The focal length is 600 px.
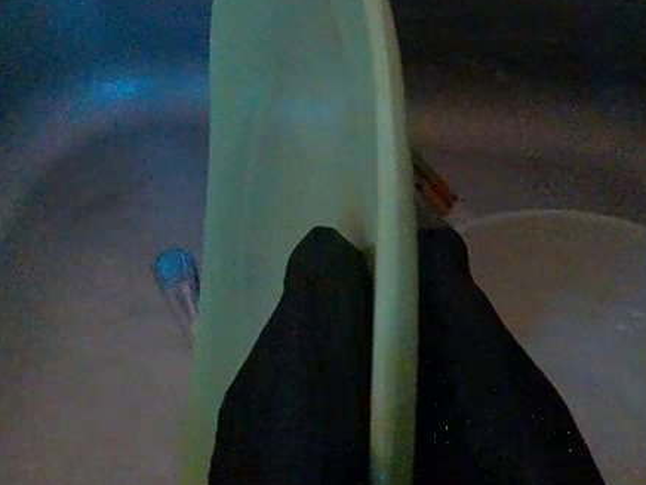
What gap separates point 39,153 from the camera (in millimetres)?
365

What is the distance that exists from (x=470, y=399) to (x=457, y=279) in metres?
0.016

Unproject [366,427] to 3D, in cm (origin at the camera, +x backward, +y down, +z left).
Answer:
(-6.3, 1.9, -0.5)

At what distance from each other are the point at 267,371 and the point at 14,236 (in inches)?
13.21

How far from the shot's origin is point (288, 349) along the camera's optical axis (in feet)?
0.224

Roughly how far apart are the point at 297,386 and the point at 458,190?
0.868 feet

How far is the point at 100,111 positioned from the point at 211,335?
207mm

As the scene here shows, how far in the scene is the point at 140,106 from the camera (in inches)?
14.56

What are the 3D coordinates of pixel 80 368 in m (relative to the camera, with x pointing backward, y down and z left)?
(-0.313, 0.065, 0.126)

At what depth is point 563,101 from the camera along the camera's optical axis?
0.302 meters

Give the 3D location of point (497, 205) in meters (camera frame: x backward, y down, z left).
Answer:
(-0.304, -0.020, -0.090)

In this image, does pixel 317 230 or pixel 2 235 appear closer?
pixel 317 230

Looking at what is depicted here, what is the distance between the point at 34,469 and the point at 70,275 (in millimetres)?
103

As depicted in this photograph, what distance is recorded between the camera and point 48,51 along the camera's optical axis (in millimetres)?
342

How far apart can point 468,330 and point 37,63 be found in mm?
353

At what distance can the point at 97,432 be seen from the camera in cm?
29.6

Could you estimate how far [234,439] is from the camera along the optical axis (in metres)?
0.064

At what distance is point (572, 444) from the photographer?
62mm

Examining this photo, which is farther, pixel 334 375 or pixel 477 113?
pixel 477 113

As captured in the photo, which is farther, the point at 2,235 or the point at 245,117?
the point at 2,235

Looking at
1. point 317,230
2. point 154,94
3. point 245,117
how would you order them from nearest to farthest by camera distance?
1. point 317,230
2. point 245,117
3. point 154,94

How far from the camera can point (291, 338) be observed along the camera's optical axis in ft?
0.228

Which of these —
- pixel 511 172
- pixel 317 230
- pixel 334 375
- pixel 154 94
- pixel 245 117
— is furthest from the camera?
pixel 154 94
